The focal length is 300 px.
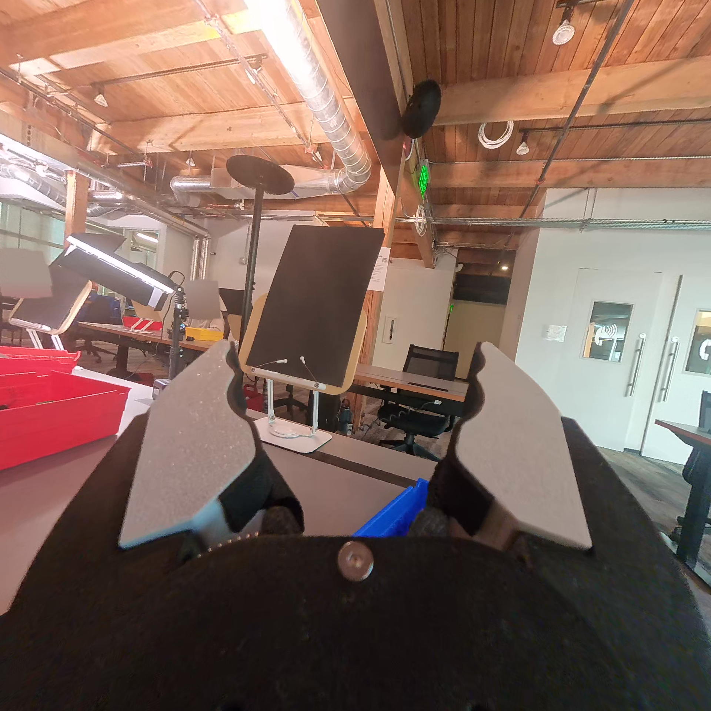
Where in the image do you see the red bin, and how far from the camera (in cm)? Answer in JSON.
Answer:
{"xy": [50, 415], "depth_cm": 49.9}

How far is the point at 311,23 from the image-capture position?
214.8 cm

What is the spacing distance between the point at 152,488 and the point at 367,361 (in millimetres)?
3043

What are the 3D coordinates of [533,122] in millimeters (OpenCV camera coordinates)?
(1844, -2424, 3097)

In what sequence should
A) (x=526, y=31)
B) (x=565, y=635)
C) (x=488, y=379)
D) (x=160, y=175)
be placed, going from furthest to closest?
(x=160, y=175) → (x=526, y=31) → (x=488, y=379) → (x=565, y=635)

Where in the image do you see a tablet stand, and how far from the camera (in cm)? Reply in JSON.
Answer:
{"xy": [311, 314], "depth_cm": 78.7}

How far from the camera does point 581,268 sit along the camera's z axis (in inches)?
163.18

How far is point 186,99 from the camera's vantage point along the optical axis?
3.550 meters

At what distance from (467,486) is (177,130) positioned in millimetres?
5330

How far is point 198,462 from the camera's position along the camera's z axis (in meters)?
0.070

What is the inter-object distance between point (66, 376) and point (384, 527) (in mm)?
770

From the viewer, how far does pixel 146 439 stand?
75mm

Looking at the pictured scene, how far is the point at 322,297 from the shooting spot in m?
0.791

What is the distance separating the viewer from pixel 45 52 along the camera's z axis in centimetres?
272.6

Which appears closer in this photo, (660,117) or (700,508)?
(700,508)

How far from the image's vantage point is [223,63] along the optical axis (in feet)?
9.568

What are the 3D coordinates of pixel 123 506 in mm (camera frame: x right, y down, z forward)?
(-48, 31, 61)

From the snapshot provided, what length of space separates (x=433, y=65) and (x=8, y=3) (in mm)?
3811

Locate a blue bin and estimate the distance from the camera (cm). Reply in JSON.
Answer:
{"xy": [400, 511], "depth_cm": 38.2}

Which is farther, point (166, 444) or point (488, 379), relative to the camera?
point (488, 379)
